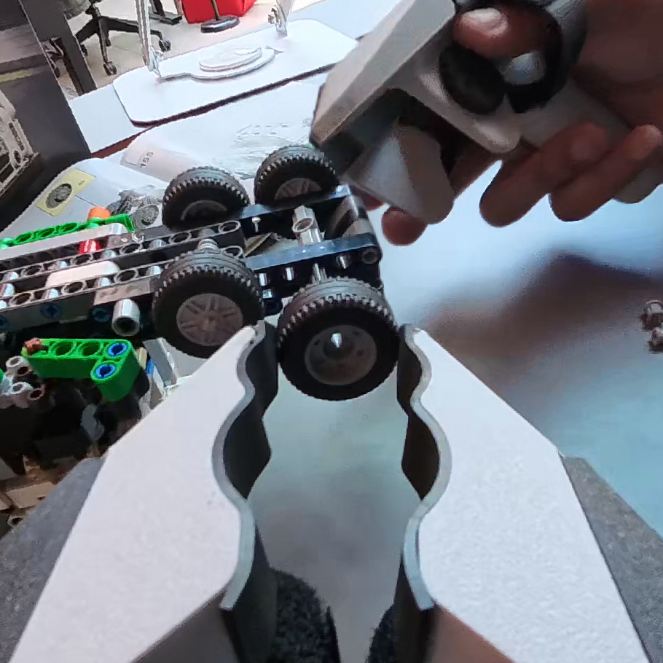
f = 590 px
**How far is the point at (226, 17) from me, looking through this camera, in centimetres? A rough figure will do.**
396 centimetres, roughly.

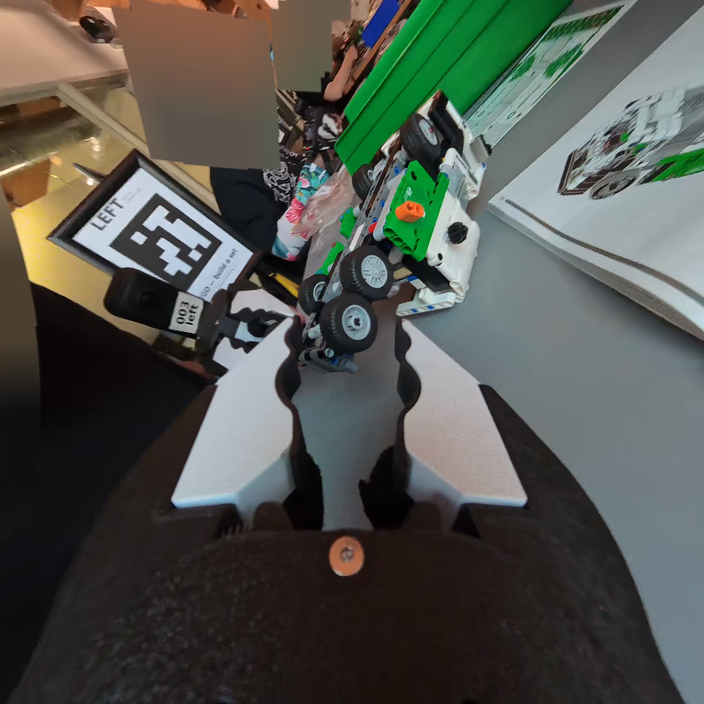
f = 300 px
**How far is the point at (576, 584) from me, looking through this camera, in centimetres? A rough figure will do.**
5 centimetres, roughly.

